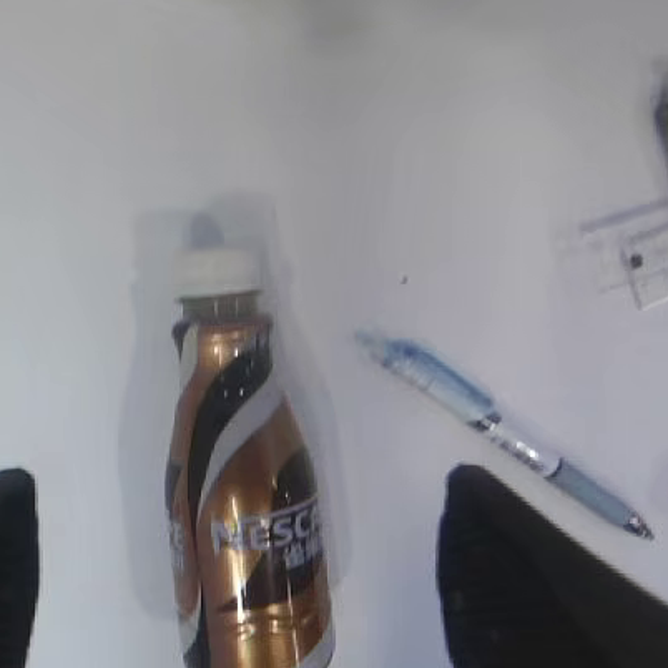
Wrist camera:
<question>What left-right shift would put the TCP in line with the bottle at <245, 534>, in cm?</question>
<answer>0.4 to the right</answer>
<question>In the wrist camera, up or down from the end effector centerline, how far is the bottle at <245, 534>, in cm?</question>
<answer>10.0 down</answer>
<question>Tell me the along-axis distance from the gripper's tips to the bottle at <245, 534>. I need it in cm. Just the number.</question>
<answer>13.3</answer>
